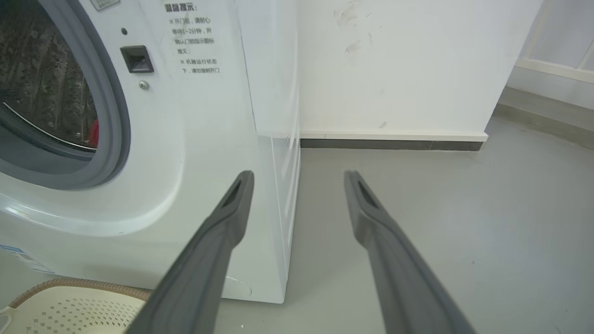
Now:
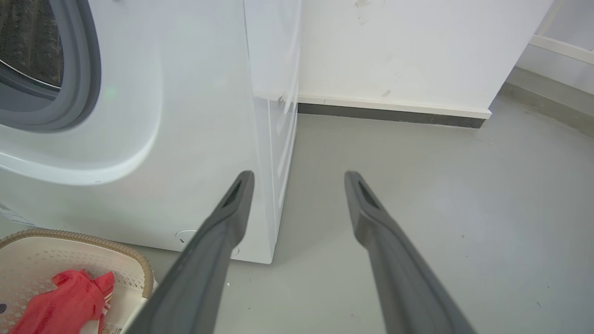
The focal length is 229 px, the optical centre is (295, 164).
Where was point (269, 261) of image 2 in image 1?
[281, 301]
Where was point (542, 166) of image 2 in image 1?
[545, 184]
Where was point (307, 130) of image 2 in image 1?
[311, 164]
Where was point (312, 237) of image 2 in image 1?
[322, 272]
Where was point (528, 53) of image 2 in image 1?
[517, 74]
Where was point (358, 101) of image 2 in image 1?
[357, 134]
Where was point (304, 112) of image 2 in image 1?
[307, 146]
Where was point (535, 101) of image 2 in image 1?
[530, 119]
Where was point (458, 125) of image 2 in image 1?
[457, 149]
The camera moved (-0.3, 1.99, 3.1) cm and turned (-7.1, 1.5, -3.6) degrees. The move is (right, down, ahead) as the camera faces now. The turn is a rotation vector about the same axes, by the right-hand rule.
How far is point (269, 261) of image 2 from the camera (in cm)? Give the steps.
Match in image 1: (281, 301)
Lens distortion: small
With the camera's turn undone = (281, 301) rotated by (7.1, -1.5, 3.6) degrees = (269, 264)
Parallax in y = 264 − 261 = 3 px, too small to triangulate
Estimated depth ≈ 44.8 cm
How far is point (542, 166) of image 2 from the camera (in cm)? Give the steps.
Match in image 1: (545, 184)
Lens distortion: too large to triangulate
Estimated depth ≈ 69.7 cm
